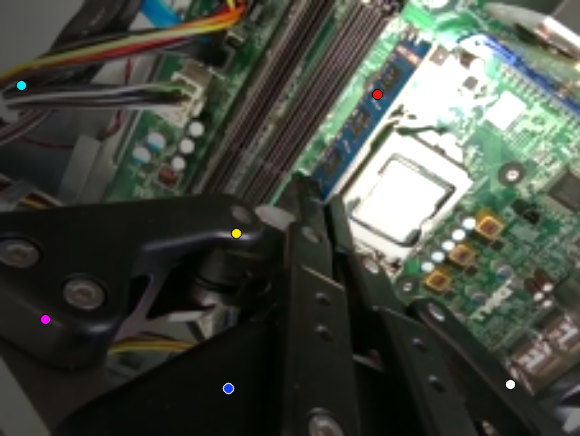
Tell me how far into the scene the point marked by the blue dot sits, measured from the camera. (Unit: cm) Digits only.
7.2
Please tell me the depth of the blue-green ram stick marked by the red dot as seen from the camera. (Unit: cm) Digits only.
19.6
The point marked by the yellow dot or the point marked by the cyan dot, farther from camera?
point marked by the cyan dot
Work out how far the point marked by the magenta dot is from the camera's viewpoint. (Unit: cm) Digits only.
6.7
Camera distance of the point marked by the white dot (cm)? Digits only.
10.6
